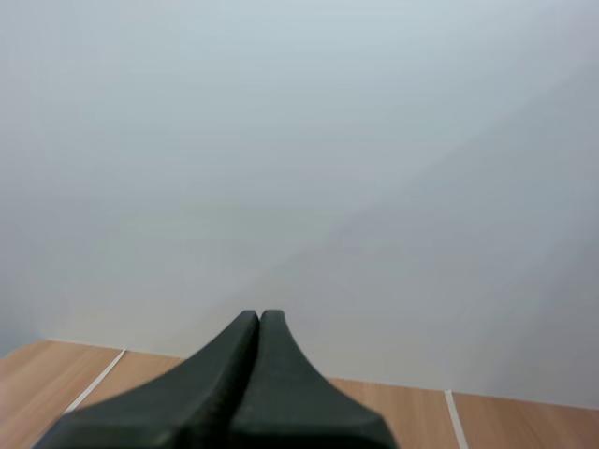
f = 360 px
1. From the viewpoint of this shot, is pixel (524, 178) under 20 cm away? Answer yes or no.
no
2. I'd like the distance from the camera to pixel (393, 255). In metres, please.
roughly 0.554 m
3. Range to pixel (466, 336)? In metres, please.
roughly 0.579 m
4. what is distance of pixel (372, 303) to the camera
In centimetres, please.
roughly 58.8 cm
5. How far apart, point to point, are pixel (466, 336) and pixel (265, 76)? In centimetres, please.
roughly 50.2 cm
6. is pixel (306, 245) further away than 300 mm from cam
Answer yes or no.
yes
